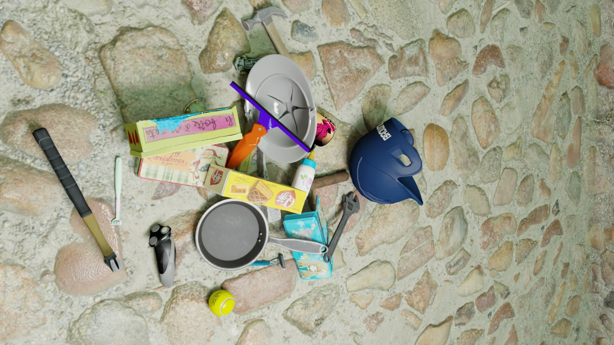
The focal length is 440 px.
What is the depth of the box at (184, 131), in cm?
95.0
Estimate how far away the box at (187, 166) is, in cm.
104.4
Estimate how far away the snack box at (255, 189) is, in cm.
108.0
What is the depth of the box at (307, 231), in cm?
127.4
